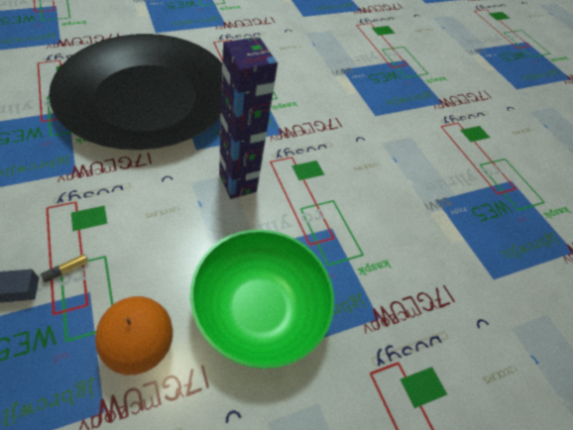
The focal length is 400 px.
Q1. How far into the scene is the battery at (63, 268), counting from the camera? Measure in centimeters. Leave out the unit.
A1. 38

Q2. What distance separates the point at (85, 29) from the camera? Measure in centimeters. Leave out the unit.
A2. 61

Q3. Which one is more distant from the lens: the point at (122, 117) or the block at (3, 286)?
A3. point at (122, 117)

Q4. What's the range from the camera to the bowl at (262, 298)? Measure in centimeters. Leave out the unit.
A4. 41

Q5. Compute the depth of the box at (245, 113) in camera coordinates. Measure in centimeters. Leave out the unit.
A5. 37

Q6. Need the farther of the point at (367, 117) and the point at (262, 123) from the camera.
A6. point at (367, 117)

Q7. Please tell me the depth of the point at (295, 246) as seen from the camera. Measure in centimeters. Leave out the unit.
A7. 41

